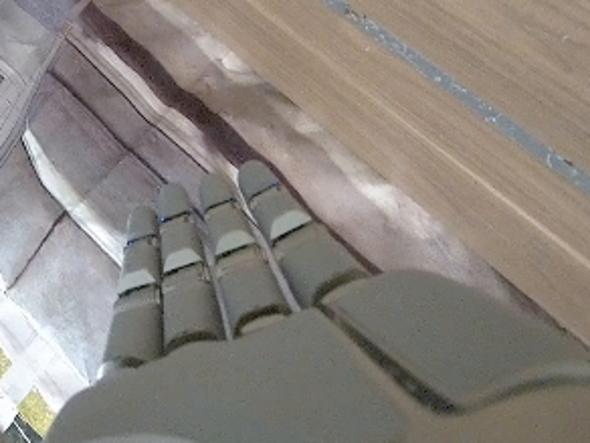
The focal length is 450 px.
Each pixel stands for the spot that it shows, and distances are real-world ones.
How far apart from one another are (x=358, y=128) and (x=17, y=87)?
1.731ft

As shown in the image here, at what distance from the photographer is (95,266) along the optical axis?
56.1 centimetres

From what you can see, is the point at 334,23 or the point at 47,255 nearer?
the point at 334,23

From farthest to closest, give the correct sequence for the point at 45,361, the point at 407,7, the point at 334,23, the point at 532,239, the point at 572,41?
the point at 45,361 → the point at 532,239 → the point at 334,23 → the point at 407,7 → the point at 572,41

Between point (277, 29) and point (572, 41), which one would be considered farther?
point (277, 29)

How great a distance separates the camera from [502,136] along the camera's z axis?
14.98 inches

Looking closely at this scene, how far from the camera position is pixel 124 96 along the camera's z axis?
60.9cm

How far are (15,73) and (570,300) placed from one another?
0.768m

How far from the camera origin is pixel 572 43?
0.902 ft

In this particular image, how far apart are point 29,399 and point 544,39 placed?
0.635 meters

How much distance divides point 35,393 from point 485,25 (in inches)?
24.00

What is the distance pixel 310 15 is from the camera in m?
0.422

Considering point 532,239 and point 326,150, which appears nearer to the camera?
point 532,239

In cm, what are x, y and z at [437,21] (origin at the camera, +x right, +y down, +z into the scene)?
(8.0, -11.2, 32.5)

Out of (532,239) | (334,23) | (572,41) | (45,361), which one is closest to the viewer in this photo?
(572,41)

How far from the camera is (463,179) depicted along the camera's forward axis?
47.5 centimetres

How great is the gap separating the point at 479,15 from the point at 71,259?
49.4 cm

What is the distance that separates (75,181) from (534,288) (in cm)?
54.2

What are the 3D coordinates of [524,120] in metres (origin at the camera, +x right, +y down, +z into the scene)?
(0.135, -0.058, 0.350)

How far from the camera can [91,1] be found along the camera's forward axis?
634 mm

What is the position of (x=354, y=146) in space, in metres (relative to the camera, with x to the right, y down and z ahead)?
(0.063, -0.082, 0.602)

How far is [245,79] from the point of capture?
64.4 cm

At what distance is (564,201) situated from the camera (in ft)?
1.301
